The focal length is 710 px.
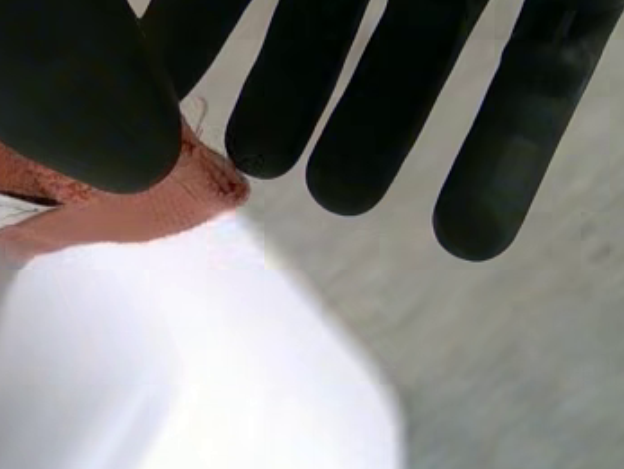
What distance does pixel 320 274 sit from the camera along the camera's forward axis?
73.8 cm

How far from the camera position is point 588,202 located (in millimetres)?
704

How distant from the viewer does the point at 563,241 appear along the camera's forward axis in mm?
714

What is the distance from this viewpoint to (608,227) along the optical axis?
0.707 meters

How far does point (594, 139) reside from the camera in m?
0.693

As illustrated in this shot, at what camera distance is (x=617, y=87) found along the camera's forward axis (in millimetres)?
682

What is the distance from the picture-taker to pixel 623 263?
712 mm
